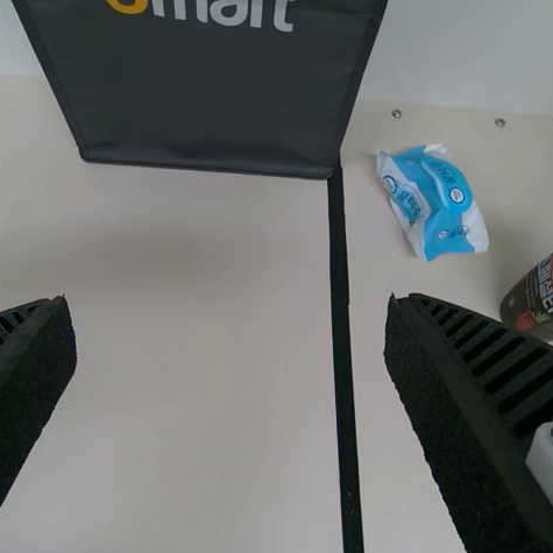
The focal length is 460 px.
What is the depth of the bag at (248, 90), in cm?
44.3
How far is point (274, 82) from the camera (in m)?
0.423
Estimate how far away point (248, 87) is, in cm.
42.9
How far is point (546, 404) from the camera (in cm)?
7.2
